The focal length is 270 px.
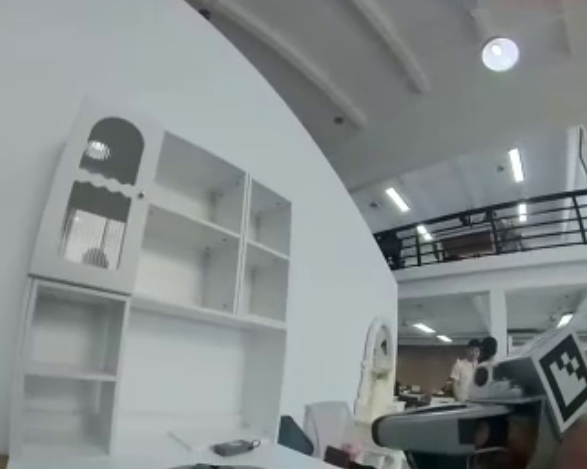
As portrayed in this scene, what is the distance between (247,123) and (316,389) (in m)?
1.745

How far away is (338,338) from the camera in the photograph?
189.4cm

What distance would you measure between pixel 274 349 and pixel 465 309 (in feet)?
17.959

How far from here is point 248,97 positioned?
189.8 cm

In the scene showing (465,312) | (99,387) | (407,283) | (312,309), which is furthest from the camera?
(465,312)

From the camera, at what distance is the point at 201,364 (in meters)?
1.049

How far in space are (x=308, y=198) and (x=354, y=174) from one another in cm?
408.7

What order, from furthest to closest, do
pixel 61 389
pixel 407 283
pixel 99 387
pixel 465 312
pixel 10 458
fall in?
pixel 465 312 > pixel 407 283 > pixel 99 387 > pixel 61 389 > pixel 10 458

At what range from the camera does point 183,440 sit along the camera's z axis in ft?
2.449

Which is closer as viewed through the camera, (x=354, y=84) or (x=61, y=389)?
(x=61, y=389)

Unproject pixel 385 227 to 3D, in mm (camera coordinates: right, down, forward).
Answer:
(1940, -198, 6119)

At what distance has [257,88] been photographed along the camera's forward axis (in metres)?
2.031

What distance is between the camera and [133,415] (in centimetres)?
75.0

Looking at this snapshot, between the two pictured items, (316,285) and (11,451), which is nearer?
(11,451)

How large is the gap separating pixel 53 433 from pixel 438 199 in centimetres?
656.5

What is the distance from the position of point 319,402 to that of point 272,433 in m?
0.678

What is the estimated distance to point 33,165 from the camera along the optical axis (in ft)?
2.541

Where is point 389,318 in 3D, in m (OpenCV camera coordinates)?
(0.957, 0.764, 2.643)

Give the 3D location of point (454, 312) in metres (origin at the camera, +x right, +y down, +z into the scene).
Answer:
(3.409, 1.400, 5.493)

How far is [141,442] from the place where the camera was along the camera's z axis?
659 millimetres

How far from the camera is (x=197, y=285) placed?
3.778 feet

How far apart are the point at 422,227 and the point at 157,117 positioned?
525.4 centimetres

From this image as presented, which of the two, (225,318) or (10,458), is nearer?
(10,458)
